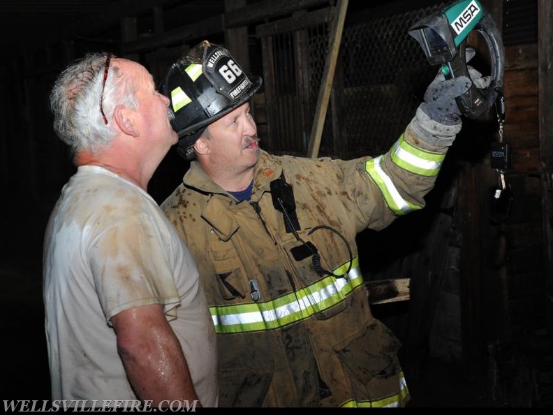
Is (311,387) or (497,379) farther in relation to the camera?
(497,379)

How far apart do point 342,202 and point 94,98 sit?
1266 millimetres

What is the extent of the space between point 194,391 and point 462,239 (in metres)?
3.55

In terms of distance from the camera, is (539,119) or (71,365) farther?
(539,119)

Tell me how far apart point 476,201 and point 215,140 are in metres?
2.71

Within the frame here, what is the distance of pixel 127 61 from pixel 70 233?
65 cm

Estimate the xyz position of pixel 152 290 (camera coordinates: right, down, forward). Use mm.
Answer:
(-362, 242, 1770)

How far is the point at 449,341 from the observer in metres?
5.27

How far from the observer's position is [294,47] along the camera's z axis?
5.52 m

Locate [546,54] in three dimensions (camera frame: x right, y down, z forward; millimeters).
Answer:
(1715, -974, 3848)

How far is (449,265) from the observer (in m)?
5.17

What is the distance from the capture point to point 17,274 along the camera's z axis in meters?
9.25

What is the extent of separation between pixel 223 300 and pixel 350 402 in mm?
697

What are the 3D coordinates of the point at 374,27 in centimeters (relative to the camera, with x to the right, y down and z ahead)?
(83, -153, 515)

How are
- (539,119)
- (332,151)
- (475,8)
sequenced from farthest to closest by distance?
1. (332,151)
2. (539,119)
3. (475,8)

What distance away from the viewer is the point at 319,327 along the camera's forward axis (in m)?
2.61

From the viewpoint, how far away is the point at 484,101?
2.47m

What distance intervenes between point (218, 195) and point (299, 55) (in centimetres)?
305

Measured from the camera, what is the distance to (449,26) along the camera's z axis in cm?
239

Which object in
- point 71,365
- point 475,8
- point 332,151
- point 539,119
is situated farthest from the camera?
point 332,151

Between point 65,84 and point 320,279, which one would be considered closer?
point 65,84

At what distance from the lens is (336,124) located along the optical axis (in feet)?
17.5

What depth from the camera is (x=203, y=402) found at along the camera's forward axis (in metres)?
2.01
